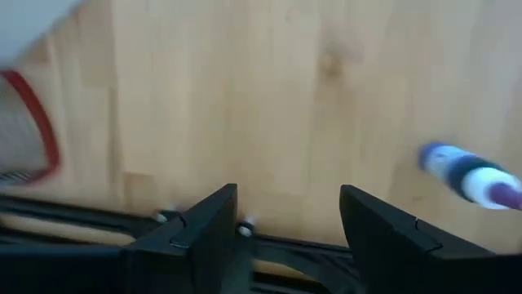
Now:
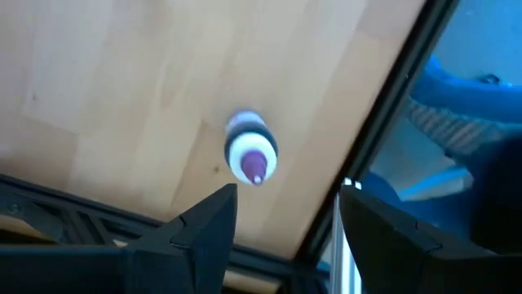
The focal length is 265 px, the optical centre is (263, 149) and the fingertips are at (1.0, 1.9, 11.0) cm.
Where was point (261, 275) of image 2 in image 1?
out of view
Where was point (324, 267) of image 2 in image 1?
out of view
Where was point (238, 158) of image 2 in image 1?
[482, 192]
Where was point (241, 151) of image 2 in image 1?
[484, 186]
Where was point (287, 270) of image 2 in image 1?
out of view
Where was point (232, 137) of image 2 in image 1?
[460, 173]
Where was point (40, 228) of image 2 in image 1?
[303, 270]
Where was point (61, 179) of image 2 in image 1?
[297, 231]
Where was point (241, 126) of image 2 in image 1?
[462, 163]
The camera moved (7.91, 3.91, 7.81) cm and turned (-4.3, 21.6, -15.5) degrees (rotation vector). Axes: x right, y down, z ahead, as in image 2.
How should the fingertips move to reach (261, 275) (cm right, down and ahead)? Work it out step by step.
Same point in image 1: out of view, so can't triangulate
Estimated depth ≈ 27.1 cm
Right of the camera = (x - centre x) × depth / focal length = (261 - 263) × 27.1 / 265 = -0.2 cm
Down from the camera = (y - centre y) × depth / focal length = (275 - 149) × 27.1 / 265 = 12.9 cm
From the fingertips = (right, down, depth) - fingertips = (-0.2, 12.9, 27.1) - (1.0, 1.9, 11.0) = (-1.2, 11.0, 16.1) cm
Between the fingers? no
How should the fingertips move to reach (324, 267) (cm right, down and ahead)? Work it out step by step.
Same point in image 1: out of view, so can't triangulate
Estimated depth ≈ 28.8 cm
Right of the camera = (x - centre x) × depth / focal length = (324 - 263) × 28.8 / 265 = 6.6 cm
Down from the camera = (y - centre y) × depth / focal length = (267 - 149) × 28.8 / 265 = 12.8 cm
From the fingertips = (right, down, depth) - fingertips = (6.6, 12.8, 28.8) - (1.0, 1.9, 11.0) = (5.6, 10.9, 17.8) cm
Between the fingers? no
